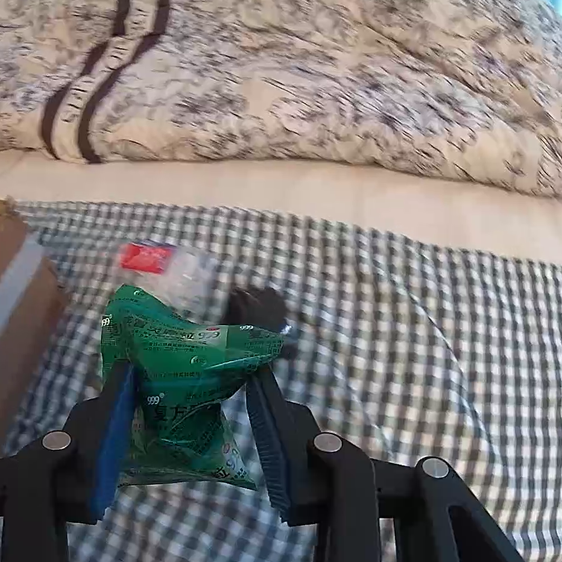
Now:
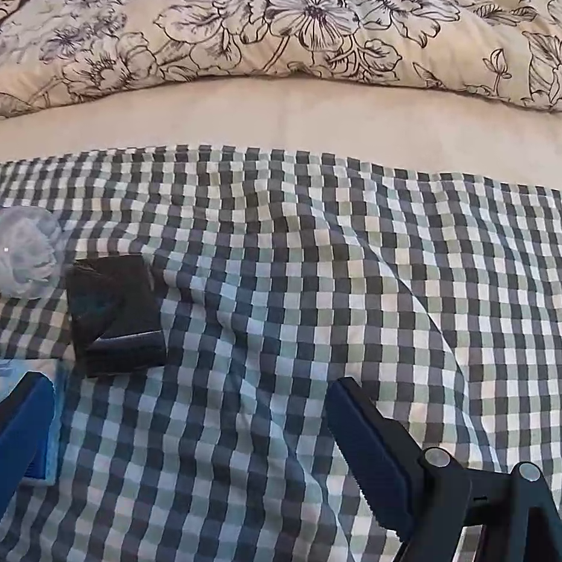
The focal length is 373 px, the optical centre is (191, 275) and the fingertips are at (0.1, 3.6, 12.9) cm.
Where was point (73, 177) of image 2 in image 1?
[212, 227]
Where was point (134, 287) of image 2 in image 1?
[274, 310]
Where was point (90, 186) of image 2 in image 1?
[226, 236]
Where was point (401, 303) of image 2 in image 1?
[428, 331]
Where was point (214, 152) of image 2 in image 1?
[316, 223]
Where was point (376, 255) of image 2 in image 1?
[416, 301]
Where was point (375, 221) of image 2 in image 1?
[417, 279]
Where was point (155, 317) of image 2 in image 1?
[284, 329]
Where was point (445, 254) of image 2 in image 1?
[458, 303]
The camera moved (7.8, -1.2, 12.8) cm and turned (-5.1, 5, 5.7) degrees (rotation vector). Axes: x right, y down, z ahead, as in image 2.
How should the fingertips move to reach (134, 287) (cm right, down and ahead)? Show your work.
Match in image 1: (274, 310)
Lens distortion: small
Without the rotation = (274, 310) rotated by (5.1, -5, -5.7) degrees = (242, 270)
Shift in x = 242 − 134 = 108 px
Pixels from centre = 242 − 191 = 51 px
Depth = (focal length × move right − pixels from centre × move ahead) / shift = (373 × 7.8 − 51 × 12.8) / 108 = (2909.4 − 652.8) / 108 = 2256.6 / 108 = 20.9 cm
Right of the camera = (x − centre x) × depth / focal length = (134 − 191) × 20.9 / 373 = -3.2 cm
Down from the camera = (y − centre y) × depth / focal length = (287 − 275) × 20.9 / 373 = 0.7 cm
From the fingertips = (right, down, depth) − fingertips = (-3.2, 0.7, 20.9) − (0.1, 3.6, 12.9) = (-3.3, -2.9, 8.0) cm
Between the fingers? no
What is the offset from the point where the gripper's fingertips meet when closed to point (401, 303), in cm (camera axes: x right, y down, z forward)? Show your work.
Match in image 1: (428, 331)
Lens distortion: too large to triangulate
Depth ≈ 18.3 cm
Right of the camera ≈ 11.6 cm
Down from the camera ≈ 1.6 cm
From the fingertips = (right, down, depth) − fingertips = (11.6, 1.6, 18.3) − (0.1, 3.6, 12.9) = (11.5, -2.0, 5.4) cm
Between the fingers? no
